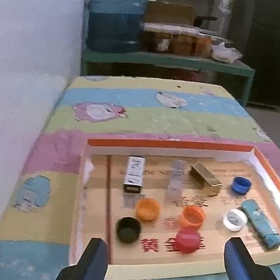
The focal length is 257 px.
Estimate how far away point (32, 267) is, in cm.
23.8
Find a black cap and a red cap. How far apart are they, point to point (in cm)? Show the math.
Black cap: at (128, 229), depth ≈ 29.3 cm
Red cap: at (187, 240), depth ≈ 29.0 cm
Offset in the image plane ≈ 7.0 cm
Depth offset = 29.3 - 29.0 = 0.3 cm
Distance = √(offset in the image plane² + depth offset²) = √(7.0² + 0.3²) = 7.0 cm
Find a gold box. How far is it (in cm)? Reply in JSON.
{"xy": [206, 178], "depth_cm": 37.1}
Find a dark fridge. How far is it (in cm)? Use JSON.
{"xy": [275, 27], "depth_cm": 180.5}
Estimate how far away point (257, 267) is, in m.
0.092
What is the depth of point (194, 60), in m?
1.067
